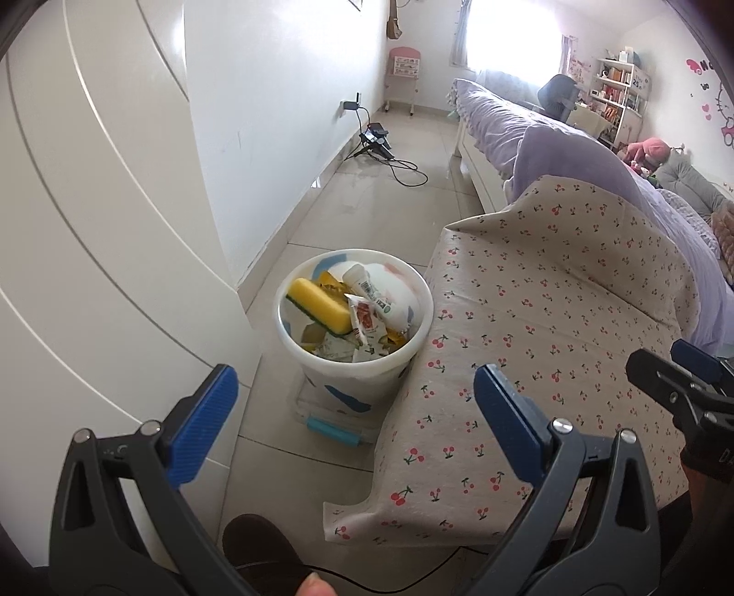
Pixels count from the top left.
Suppose the cherry-print cloth seen at (549, 288) gets flicked horizontally so it leaves the picture as soon as possible. Does it go left or right?

right

In the picture, is moving to the cherry-print cloth seen at (549, 288) from the centre a move away from or towards the right edge?

towards

